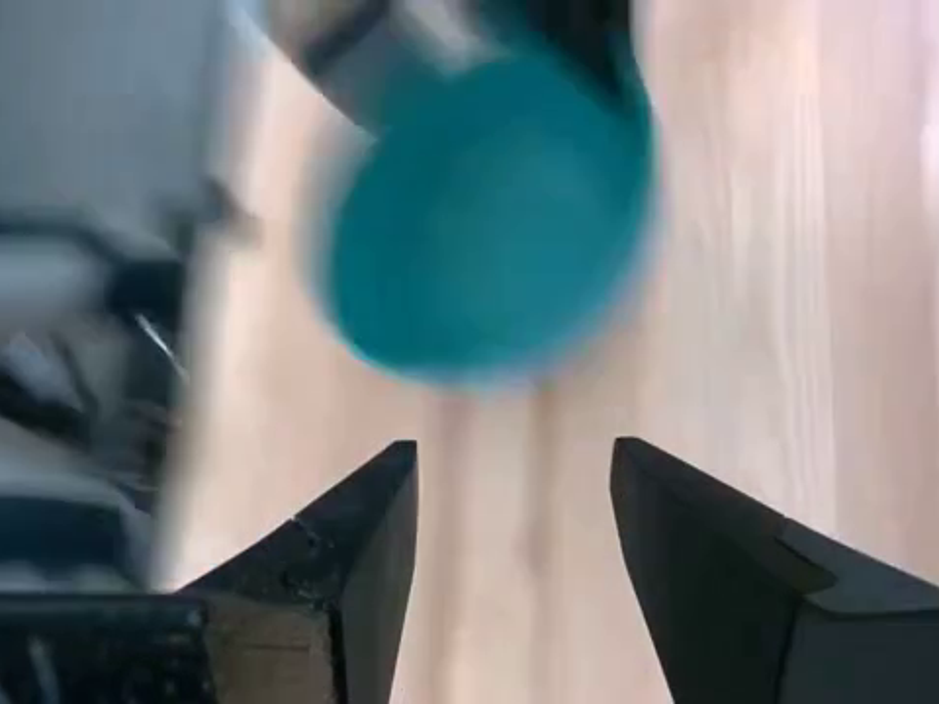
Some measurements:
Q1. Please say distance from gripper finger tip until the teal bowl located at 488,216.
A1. Around 15.8 centimeters.

